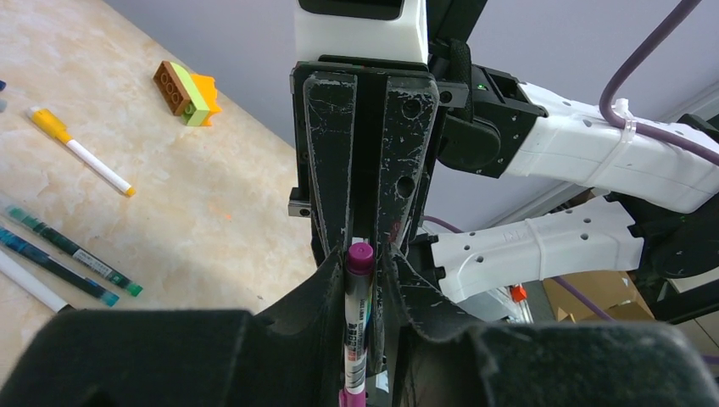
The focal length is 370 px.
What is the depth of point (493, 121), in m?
0.243
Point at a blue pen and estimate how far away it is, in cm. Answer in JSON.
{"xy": [13, 242], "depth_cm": 27.2}
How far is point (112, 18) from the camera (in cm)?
48.7
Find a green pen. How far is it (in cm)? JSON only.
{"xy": [16, 214], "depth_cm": 28.4}
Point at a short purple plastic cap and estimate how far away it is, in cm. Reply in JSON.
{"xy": [360, 253], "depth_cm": 13.3}
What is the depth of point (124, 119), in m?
0.411
